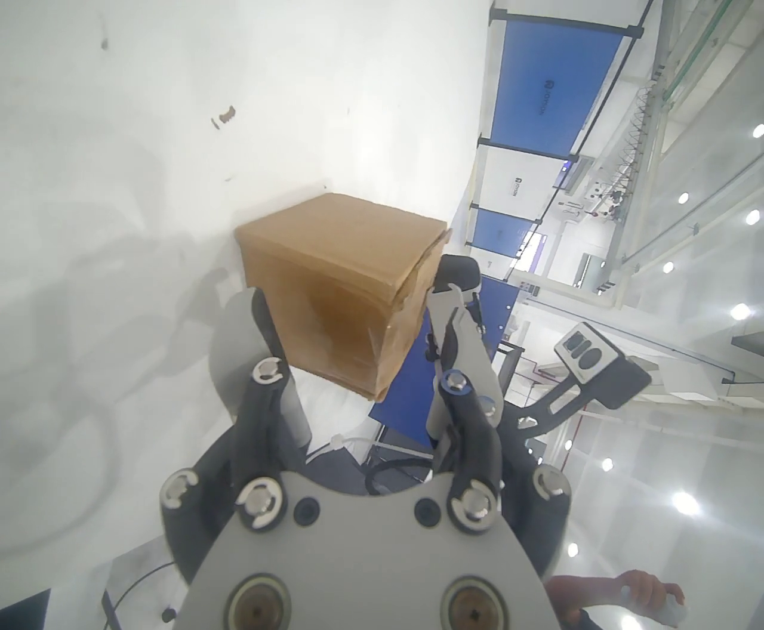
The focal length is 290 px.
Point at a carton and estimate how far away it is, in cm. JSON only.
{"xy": [333, 244], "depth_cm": 12.5}
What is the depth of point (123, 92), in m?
0.076
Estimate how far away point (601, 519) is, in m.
4.593
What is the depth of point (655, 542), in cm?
368.7
